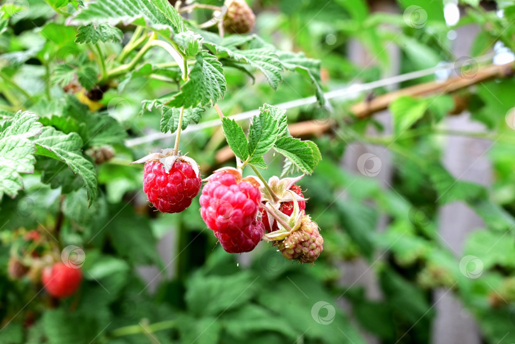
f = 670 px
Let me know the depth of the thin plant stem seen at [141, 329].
37.5 cm

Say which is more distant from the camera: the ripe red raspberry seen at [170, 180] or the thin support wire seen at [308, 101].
The thin support wire

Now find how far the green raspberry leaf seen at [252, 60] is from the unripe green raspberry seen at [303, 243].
7.0 cm

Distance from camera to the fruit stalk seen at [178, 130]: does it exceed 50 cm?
No

